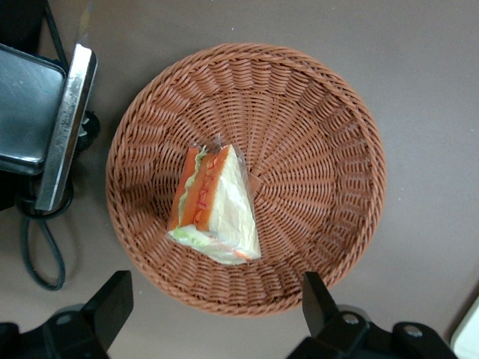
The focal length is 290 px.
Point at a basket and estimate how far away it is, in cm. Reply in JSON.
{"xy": [329, 149], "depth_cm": 34.0}
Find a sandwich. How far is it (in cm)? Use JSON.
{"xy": [218, 210], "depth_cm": 24.3}
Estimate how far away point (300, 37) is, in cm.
32.5
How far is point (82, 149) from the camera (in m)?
0.326
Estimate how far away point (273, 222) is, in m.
0.350
